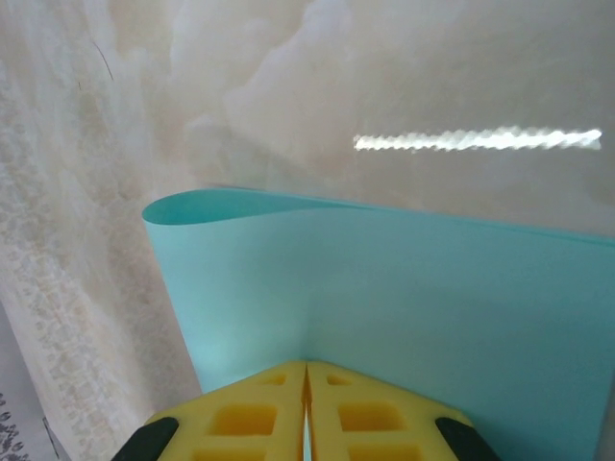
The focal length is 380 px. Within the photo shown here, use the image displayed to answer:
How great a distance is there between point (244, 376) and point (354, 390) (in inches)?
2.10

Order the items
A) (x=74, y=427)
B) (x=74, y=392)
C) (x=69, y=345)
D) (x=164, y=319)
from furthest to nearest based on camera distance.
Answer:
(x=74, y=427) → (x=74, y=392) → (x=69, y=345) → (x=164, y=319)

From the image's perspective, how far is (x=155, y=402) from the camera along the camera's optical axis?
0.183 metres

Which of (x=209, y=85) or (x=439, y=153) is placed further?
(x=209, y=85)

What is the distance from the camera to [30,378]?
580 millimetres

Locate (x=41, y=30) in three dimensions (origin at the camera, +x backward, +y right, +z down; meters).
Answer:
(-0.139, -0.099, -0.076)

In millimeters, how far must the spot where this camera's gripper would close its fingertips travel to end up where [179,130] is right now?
72

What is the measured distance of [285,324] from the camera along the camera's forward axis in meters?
0.095

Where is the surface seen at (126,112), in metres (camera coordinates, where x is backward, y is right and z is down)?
(-0.115, -0.056, -0.037)

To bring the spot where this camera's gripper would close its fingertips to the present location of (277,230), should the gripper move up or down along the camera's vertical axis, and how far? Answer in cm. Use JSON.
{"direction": "up", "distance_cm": 3.6}

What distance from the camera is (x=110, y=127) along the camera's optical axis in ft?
0.410

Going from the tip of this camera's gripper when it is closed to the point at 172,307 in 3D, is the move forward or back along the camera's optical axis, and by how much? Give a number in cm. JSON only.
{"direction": "forward", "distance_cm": 4.3}

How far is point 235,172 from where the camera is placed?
0.291 feet

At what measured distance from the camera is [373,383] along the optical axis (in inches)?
2.98

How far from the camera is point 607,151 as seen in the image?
0.043 metres

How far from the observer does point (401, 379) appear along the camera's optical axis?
0.077 metres

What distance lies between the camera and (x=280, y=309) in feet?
0.310

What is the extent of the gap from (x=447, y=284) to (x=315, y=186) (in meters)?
0.030

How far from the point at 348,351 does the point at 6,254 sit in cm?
40.0

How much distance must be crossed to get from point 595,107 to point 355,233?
41 mm

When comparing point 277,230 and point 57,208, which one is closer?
point 277,230

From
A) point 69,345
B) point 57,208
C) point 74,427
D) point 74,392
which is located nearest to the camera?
point 57,208

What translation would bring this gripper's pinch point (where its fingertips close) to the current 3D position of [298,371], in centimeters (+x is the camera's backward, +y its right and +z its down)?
(1.2, -0.3, -0.6)

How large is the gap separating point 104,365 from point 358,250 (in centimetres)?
22.0

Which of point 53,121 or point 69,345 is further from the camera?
point 69,345

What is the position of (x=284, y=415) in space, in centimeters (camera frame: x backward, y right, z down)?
(-6.4, -0.4, 3.1)

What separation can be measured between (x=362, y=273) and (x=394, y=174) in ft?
0.072
